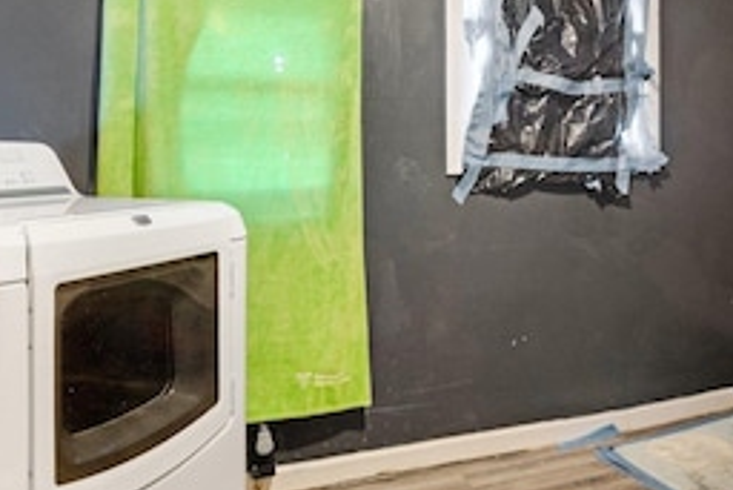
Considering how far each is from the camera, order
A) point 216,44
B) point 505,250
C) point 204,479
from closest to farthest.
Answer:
point 204,479 → point 216,44 → point 505,250

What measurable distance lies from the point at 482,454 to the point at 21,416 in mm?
1643

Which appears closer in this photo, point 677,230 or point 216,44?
point 216,44

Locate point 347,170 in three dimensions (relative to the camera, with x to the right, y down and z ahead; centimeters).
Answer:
(-4, -25, 228)

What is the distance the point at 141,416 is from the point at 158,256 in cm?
33

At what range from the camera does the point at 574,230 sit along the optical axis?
2582 millimetres

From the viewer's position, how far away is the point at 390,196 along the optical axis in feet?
7.92

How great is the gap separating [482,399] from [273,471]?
73cm

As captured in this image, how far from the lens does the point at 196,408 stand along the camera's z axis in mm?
1711

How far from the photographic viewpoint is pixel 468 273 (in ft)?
8.24

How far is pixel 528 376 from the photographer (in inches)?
102

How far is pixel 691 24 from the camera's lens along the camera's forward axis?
2.59 m

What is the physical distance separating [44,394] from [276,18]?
1272mm

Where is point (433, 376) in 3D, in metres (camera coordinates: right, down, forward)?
(0.25, 0.44, 2.52)

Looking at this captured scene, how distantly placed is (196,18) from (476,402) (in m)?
1.58

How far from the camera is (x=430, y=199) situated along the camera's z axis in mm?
2452

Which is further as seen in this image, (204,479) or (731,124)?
(731,124)

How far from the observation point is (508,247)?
2.53 metres

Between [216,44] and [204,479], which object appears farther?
[216,44]

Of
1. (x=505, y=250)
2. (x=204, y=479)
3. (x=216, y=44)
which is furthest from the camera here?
(x=505, y=250)

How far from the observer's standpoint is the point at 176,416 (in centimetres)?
165

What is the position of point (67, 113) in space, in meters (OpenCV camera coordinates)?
(-0.85, -0.40, 2.17)

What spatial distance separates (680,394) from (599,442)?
0.44 metres
